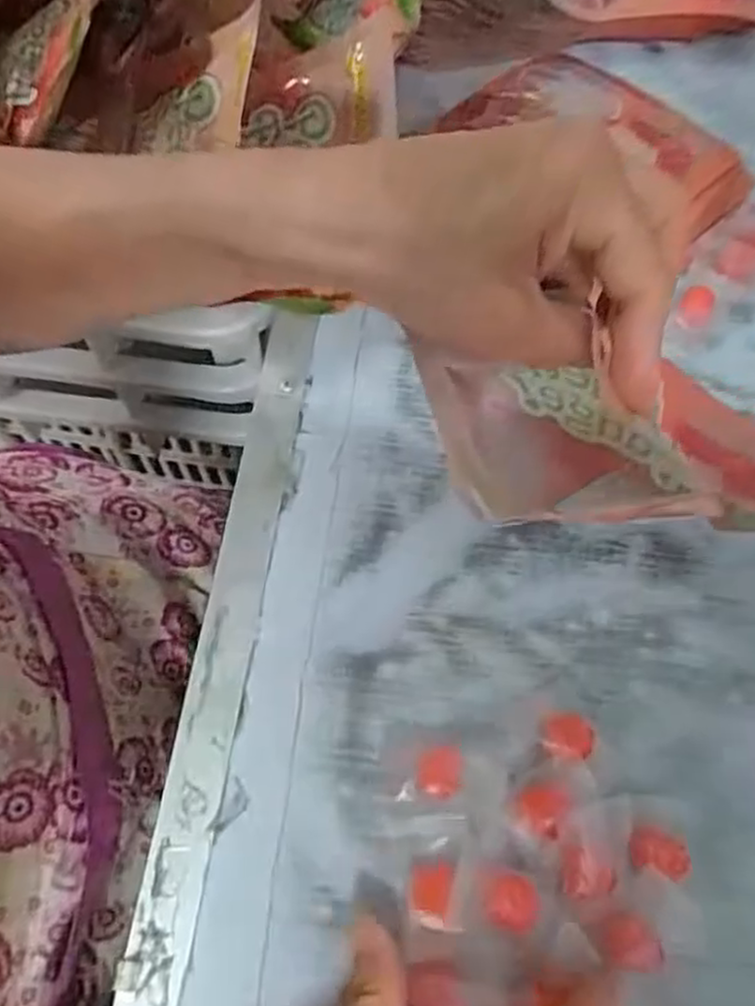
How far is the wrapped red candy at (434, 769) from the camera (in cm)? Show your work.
Endpoints: (403, 783), (461, 783)
Actual size ~ 2.5 cm
Size in pixels = 461 - 403 = 58 px
Focal length ~ 730 px
Distance = focal length * actual size / size in pixels = 730 * 2.5 / 58 = 31.5 cm
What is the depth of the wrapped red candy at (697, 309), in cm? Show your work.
Endpoints: (695, 285), (695, 327)
Actual size ~ 2.5 cm
Size in pixels = 327 - 285 = 42 px
Distance = focal length * actual size / size in pixels = 730 * 2.5 / 42 = 43.5 cm
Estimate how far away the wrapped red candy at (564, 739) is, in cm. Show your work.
Endpoints: (541, 736), (595, 736)
Actual size ~ 2.3 cm
Size in pixels = 595 - 541 = 54 px
Distance = focal length * actual size / size in pixels = 730 * 2.3 / 54 = 31.1 cm
